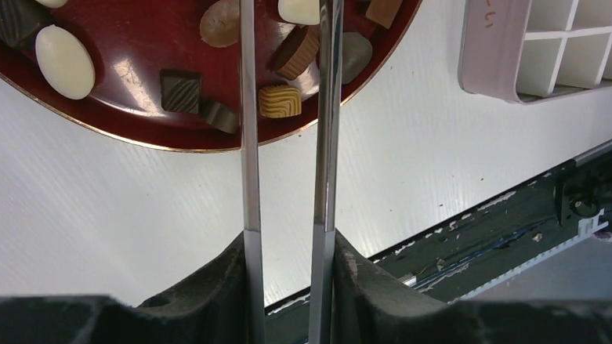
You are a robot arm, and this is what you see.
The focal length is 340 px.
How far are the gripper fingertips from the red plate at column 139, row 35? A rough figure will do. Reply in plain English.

From the fingertips, the distance to the red plate at column 139, row 35 comes to 16 cm.

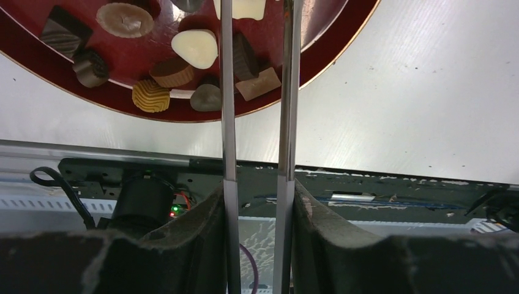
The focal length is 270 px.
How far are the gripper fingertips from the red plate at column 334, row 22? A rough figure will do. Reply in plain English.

From the fingertips, the distance to the red plate at column 334, row 22 comes to 15 cm.

